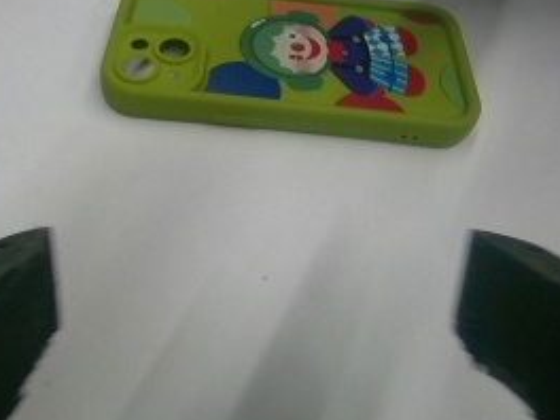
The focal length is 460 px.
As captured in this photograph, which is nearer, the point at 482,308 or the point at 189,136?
the point at 482,308

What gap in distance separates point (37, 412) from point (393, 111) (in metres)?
0.162

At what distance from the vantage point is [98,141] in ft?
0.555

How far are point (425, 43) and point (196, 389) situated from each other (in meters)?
0.173

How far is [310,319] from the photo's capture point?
0.150 m

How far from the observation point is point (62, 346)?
0.130 meters

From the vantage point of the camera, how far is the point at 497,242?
88 mm

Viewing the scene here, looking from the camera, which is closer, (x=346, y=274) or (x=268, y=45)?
(x=346, y=274)

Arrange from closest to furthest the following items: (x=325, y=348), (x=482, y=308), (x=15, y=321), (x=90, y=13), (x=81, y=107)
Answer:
(x=15, y=321)
(x=482, y=308)
(x=325, y=348)
(x=81, y=107)
(x=90, y=13)

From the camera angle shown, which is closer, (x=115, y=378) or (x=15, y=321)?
(x=15, y=321)

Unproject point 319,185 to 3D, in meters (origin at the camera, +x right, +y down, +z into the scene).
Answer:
(0.014, -0.009, 0.177)

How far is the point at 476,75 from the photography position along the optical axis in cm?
22.4

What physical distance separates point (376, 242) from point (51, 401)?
0.117 meters

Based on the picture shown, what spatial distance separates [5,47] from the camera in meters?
0.185

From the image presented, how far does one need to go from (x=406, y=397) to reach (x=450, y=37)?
0.156 metres

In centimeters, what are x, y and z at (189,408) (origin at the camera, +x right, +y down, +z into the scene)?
(-2.6, 5.7, 12.9)

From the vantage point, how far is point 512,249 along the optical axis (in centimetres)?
8.6

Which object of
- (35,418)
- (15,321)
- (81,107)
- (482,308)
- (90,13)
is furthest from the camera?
(90,13)

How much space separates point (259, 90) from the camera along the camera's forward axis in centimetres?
18.2

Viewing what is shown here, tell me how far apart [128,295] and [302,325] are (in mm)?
56

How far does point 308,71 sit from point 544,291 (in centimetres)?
13.7

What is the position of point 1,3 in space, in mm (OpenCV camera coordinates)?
(-128, -96, 198)

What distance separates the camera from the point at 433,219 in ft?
0.587
